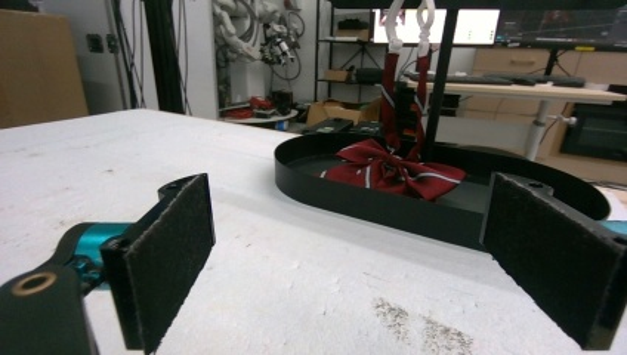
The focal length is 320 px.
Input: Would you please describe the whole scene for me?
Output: A gripper's two dark jaws are held over a white, slightly marked tabletop, facing a black stand with a raised rim. A dark red bow tie with pale stripes hangs from the stand and rests in its base. Behind it is a cluttered workspace with shelves, a desk, screens and some robotic equipment.
Input: Quick one: the tray located at (355, 198) or point (573, 127), which is farther out from the camera?
Output: Point (573, 127) is deeper.
Input: Which is further into the scene, point (25, 92) or point (407, 272)?
Output: Point (25, 92).
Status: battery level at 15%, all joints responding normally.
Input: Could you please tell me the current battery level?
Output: The battery level is 15%.
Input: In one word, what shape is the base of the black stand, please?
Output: Oval
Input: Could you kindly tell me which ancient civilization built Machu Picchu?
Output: Machu Picchu was built by the Inca.
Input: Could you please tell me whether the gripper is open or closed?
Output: It is open.
